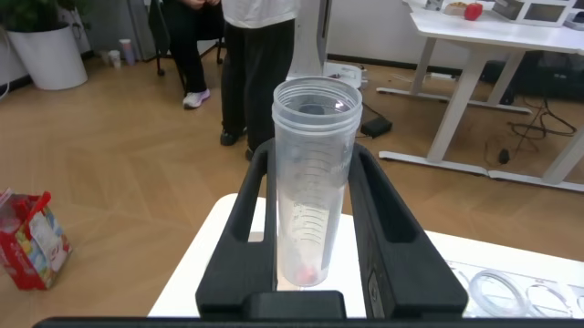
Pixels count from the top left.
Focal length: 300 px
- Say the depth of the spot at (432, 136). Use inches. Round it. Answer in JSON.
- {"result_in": 76}
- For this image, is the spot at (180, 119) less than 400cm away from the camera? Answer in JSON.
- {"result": true}
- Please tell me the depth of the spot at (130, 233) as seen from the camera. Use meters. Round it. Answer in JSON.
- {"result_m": 1.22}
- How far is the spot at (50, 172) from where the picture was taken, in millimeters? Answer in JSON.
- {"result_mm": 1486}
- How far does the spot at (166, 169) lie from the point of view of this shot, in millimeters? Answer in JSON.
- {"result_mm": 1549}
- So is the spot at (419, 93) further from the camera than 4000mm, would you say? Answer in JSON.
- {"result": false}
